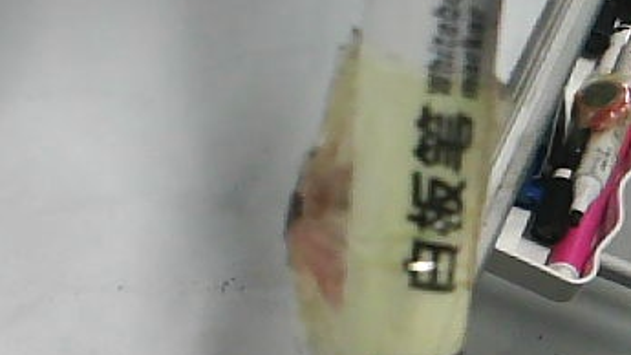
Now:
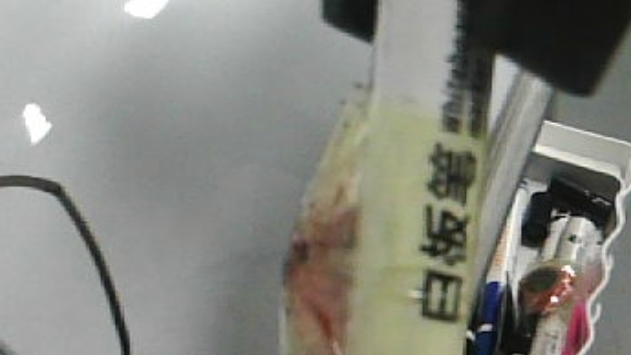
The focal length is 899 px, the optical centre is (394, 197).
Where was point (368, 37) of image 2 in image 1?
moved
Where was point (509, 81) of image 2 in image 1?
out of view
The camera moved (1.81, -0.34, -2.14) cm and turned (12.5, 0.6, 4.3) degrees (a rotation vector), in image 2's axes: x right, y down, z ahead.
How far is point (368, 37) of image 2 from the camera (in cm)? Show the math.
In image 1: it moved, so can't triangulate
Depth by eye: about 11.7 cm
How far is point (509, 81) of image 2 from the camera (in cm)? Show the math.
In image 1: out of view, so can't triangulate
Depth by eye: about 35.5 cm
